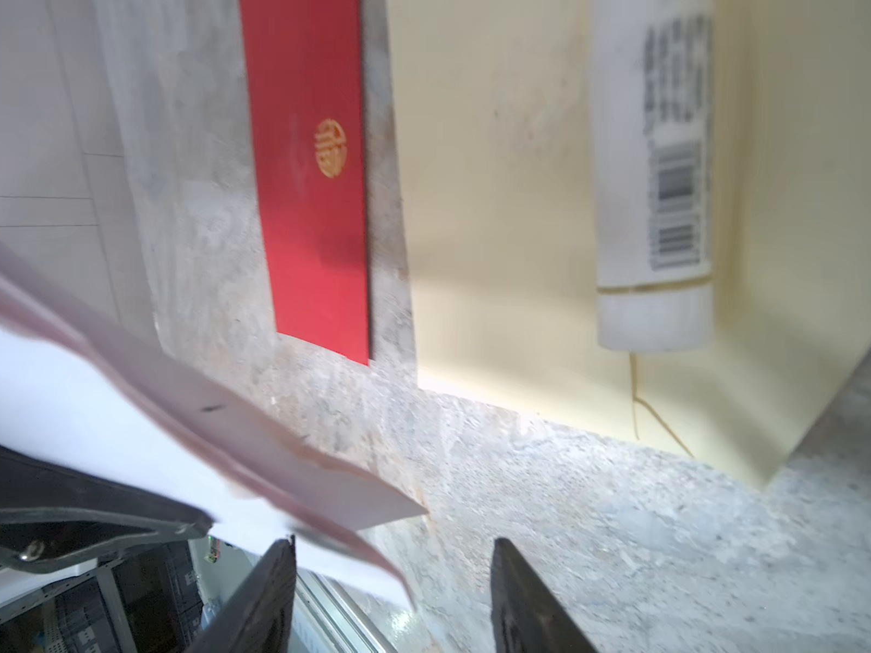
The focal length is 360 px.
Prompt: Which of the two, the gold emblem or the white glue tube, is closer to the fingers of the gripper? Reply in plain English.
Response: I'd say the white glue tube.

Prompt: How far must the fingertips go to be at the red envelope? (Unit: meters) Reply in plain English.
Response: 0.242 meters, roughly.

